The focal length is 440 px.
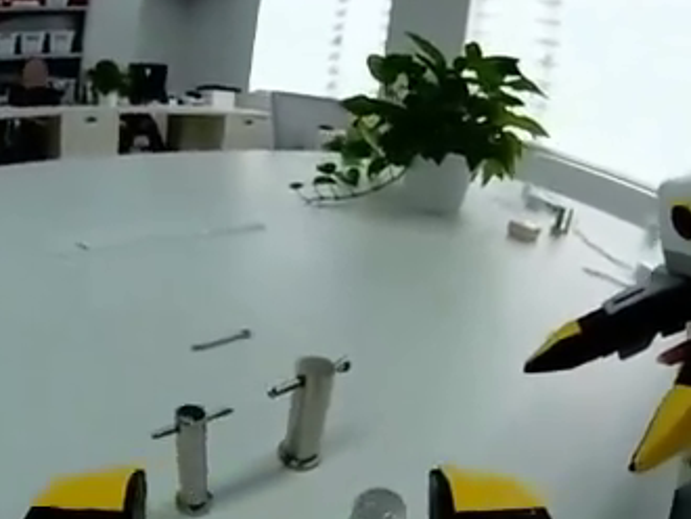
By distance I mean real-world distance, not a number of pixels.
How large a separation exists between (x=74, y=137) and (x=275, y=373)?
277.8 centimetres

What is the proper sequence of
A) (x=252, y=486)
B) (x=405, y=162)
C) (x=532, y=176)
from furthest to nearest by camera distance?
(x=532, y=176)
(x=405, y=162)
(x=252, y=486)

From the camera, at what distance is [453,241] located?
72.0 centimetres

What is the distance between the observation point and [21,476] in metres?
0.167

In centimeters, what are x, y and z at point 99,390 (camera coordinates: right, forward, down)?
(-15.8, 24.7, 8.5)

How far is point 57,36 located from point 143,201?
16.030 ft

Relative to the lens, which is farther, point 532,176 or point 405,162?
point 532,176

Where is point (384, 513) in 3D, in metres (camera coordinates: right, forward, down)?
(0.016, 0.140, 0.090)

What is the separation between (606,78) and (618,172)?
0.516 m

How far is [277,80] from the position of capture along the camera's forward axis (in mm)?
3988

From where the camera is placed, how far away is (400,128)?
834 mm

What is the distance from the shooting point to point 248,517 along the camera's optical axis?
19.0 cm

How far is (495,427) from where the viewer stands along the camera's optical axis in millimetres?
293

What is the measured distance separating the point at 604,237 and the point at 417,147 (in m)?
0.677

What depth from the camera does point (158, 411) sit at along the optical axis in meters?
0.246

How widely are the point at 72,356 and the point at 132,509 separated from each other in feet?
0.811

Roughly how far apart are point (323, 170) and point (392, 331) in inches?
18.04

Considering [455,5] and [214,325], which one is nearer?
[214,325]

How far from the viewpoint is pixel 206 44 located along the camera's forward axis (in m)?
4.731

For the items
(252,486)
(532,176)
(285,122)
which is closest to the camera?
(252,486)

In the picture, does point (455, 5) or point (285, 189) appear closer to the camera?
point (285, 189)

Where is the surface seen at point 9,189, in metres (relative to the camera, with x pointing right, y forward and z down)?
(-0.582, 0.611, -0.134)

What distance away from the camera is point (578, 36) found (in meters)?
2.045
